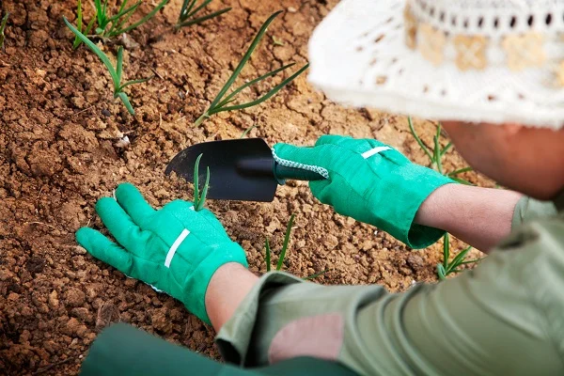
Looking at the garden trowel, how wide is it? Reply in plain English. Answer: About 73 mm.
What's the grasp width for the gardener's left glove at x=163, y=245? Reply in plain English. Answer: I'd say 97 mm.
Can you tell how far the garden trowel is from the camera? Reply in plain English. Answer: Somewhere near 1155 mm.
